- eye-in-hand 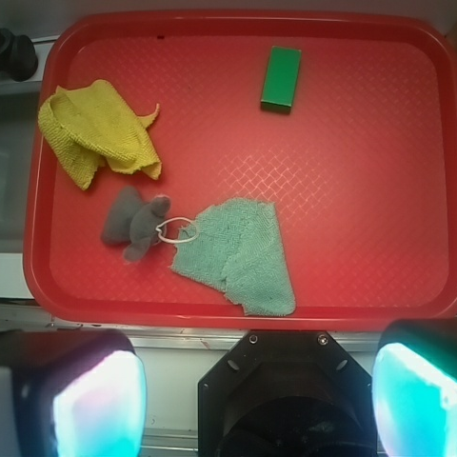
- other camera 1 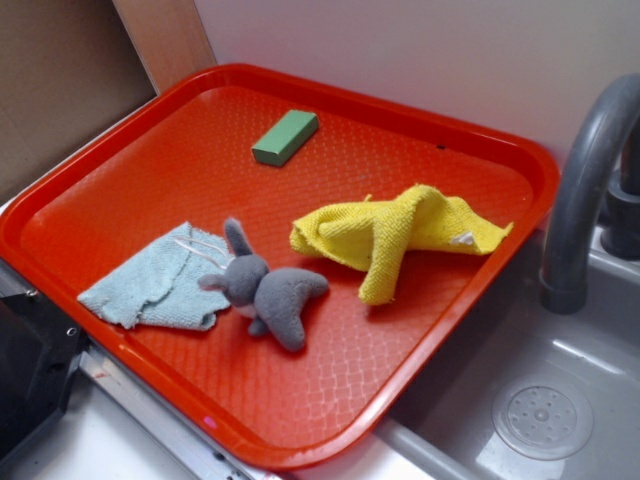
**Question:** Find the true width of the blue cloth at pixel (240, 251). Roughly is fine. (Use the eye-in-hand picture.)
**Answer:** 10 cm

